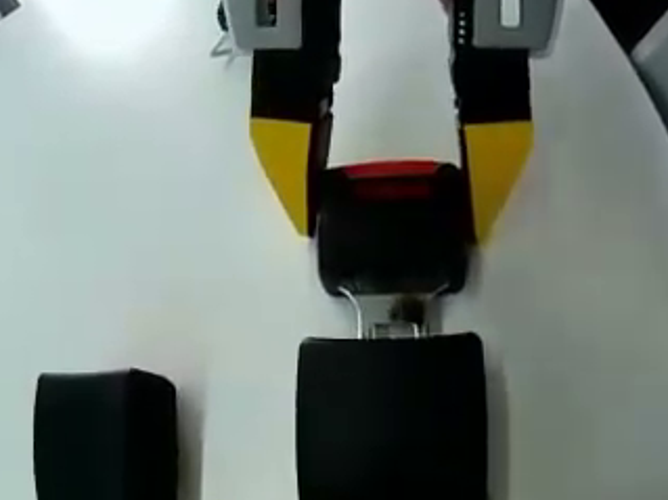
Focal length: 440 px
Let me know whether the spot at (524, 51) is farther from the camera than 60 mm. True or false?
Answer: True.
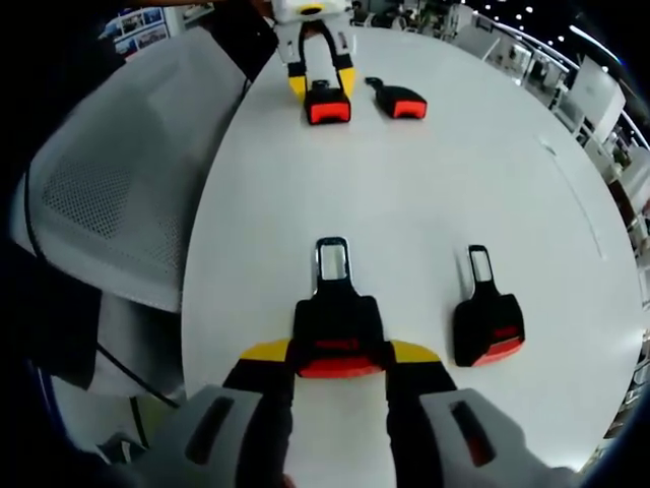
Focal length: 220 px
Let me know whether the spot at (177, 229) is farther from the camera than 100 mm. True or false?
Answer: True.
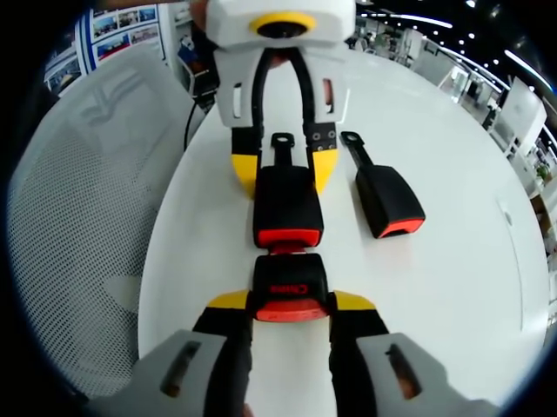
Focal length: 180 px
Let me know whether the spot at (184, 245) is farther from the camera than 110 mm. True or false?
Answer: True.
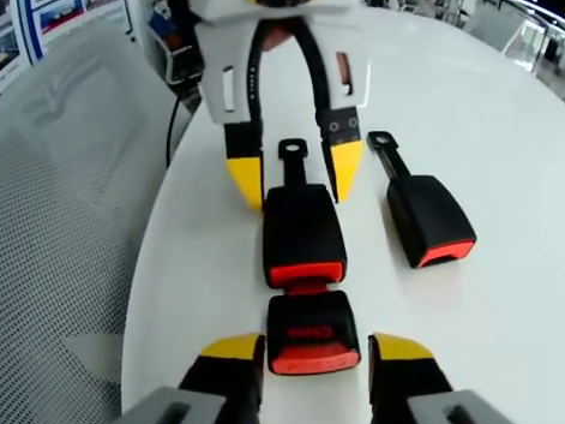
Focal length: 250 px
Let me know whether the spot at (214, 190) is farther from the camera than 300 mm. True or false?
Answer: False.
